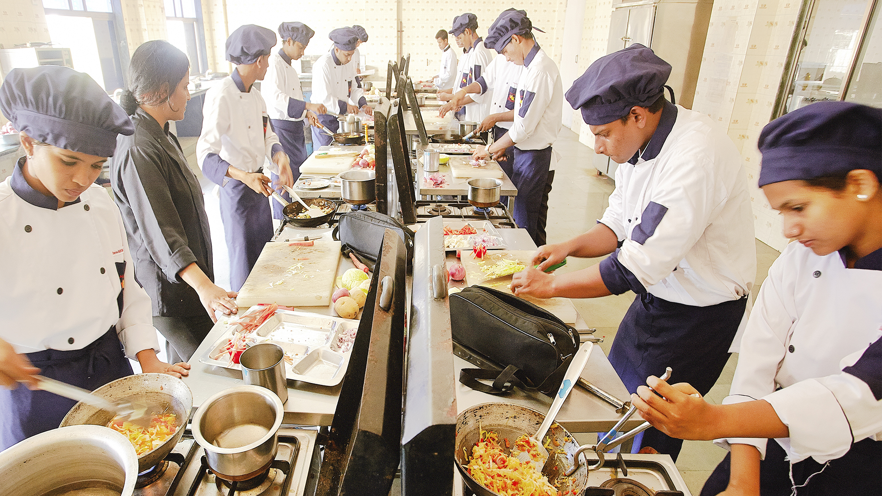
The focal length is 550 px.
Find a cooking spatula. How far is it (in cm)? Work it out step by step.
Location: (556, 407)
Endpoints: (530, 462), (588, 341)
Size in pixels = √((588 − 530)² + (462 − 341)²) = 134 px
True size ≈ 26.8 cm
Depth = focal length × true size / size in pixels = 550 × 26.8 / 134 = 110.0 cm
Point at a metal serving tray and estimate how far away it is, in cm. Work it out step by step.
Location: (300, 344)
Endpoints: (199, 357), (351, 346)
Size in pixels = √((351 − 199)² + (357 − 346)²) = 152 px
True size ≈ 38.4 cm
Depth = focal length × true size / size in pixels = 550 × 38.4 / 152 = 138.9 cm
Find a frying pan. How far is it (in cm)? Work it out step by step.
Location: (147, 394)
Endpoints: (65, 416), (191, 405)
Size in pixels = √((191 − 65)² + (416 − 405)²) = 126 px
True size ≈ 25.2 cm
Depth = focal length × true size / size in pixels = 550 × 25.2 / 126 = 110.0 cm
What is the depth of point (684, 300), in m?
1.48
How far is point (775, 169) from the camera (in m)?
0.97
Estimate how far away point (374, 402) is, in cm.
67.0
